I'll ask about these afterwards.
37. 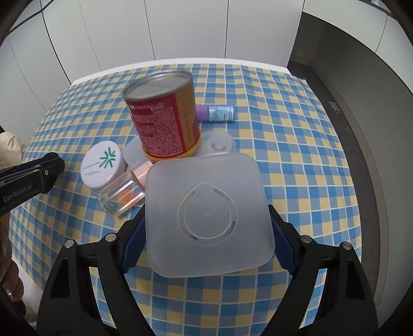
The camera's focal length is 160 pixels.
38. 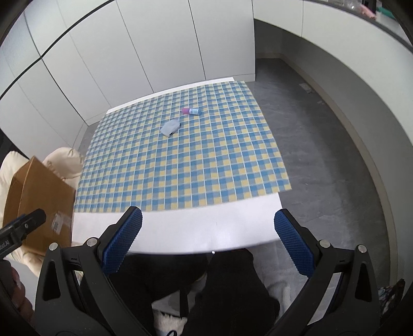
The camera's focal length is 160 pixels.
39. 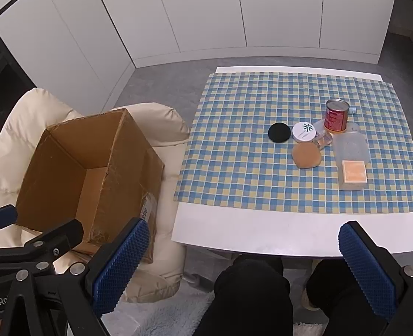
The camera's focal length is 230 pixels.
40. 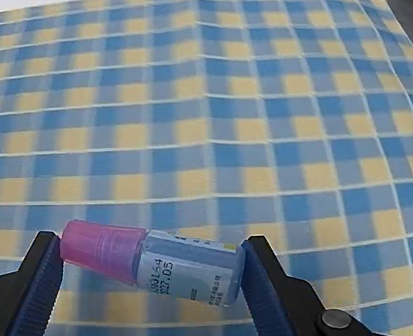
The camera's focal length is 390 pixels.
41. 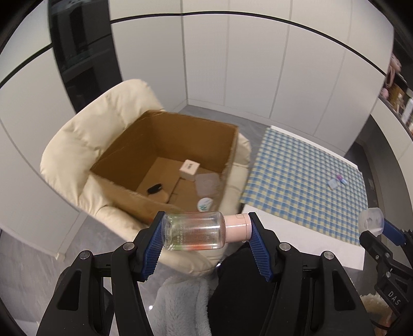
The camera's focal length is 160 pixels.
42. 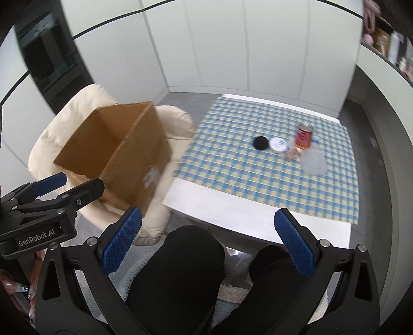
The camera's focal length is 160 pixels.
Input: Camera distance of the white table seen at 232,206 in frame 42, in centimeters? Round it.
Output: 39
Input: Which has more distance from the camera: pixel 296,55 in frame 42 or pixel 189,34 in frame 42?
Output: pixel 189,34 in frame 42
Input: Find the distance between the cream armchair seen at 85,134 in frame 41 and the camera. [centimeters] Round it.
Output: 39
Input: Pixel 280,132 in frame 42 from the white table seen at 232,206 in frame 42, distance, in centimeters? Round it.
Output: 31
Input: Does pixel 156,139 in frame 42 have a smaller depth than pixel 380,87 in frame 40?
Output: No
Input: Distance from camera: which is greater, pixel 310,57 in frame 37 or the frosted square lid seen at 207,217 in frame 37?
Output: pixel 310,57 in frame 37
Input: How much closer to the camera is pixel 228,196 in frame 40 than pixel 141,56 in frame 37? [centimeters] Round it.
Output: 67
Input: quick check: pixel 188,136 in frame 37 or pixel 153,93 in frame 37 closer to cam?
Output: pixel 153,93 in frame 37
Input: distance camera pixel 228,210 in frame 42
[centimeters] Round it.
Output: 39
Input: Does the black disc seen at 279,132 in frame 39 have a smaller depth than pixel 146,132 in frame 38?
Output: No
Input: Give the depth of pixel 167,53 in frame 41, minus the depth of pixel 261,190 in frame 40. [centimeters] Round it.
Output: 88
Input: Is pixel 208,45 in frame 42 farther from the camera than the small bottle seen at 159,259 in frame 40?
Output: Yes
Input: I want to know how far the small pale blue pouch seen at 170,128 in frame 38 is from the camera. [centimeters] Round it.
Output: 42
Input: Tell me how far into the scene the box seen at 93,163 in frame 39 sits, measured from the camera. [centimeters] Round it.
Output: 65
